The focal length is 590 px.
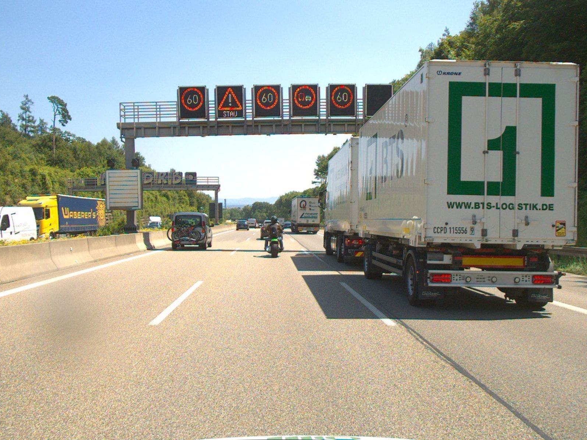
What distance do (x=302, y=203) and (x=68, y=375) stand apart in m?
58.8

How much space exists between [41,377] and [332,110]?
25.9 metres

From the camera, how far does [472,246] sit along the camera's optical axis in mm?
10121

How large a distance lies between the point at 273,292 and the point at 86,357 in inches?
255

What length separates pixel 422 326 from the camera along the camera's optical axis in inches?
342

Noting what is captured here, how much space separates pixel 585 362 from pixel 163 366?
4.62 m

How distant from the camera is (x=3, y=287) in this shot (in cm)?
1306

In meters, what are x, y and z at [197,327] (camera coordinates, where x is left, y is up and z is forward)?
(1.35, -1.45, 8.32)

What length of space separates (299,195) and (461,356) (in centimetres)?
5792

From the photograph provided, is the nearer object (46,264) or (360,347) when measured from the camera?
(360,347)

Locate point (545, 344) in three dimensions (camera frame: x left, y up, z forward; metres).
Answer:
(-3.21, -1.51, 7.61)

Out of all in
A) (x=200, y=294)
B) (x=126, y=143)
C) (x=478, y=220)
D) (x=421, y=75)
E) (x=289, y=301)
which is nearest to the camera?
(x=478, y=220)

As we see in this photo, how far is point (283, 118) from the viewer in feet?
100.0

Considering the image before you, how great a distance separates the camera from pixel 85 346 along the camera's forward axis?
7.11m

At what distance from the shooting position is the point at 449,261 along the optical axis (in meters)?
9.46

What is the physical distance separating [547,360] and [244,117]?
24.6m

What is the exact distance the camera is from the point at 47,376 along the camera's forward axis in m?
5.75

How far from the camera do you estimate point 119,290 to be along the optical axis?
42.2ft

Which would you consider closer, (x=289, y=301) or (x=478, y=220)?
(x=478, y=220)

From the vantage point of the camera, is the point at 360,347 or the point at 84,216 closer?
the point at 360,347

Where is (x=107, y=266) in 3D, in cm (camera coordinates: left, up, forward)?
(614, -145, 1941)

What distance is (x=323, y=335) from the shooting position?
317 inches

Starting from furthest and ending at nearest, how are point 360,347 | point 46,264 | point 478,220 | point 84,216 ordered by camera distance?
point 84,216, point 46,264, point 478,220, point 360,347
